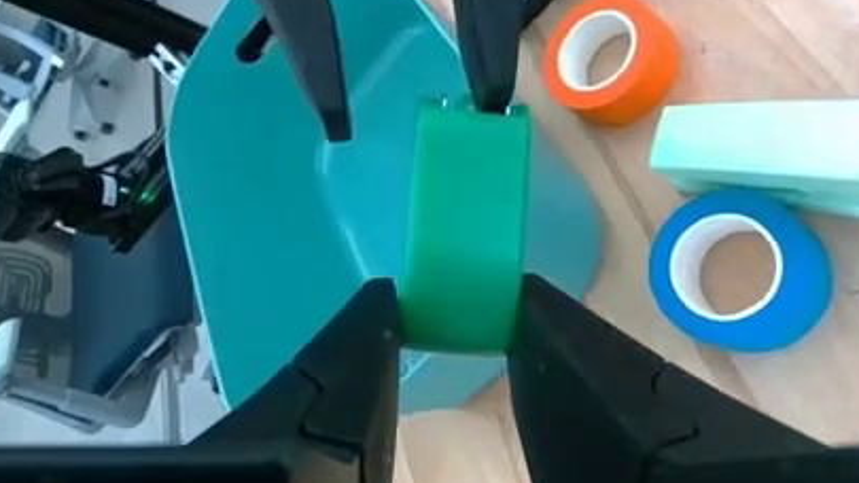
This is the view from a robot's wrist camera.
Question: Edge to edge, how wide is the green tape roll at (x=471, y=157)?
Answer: 0.016 metres

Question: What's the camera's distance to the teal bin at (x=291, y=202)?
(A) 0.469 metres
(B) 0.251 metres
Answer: A

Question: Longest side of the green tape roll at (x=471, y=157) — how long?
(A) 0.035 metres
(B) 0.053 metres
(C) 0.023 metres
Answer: A

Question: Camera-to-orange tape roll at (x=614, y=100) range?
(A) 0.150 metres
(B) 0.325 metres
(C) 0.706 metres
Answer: B

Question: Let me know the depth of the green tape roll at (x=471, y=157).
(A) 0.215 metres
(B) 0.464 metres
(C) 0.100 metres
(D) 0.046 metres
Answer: C

